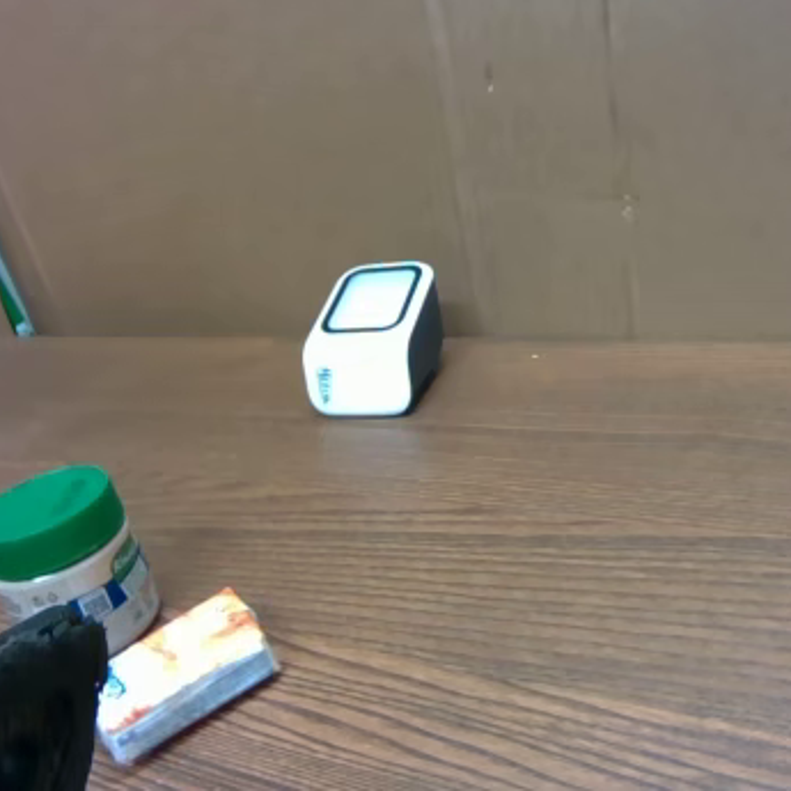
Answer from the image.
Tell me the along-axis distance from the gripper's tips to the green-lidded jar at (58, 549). 20.5 centimeters
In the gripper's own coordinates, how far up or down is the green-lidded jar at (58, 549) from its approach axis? 14.4 centimeters down
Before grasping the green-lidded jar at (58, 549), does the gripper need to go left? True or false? true
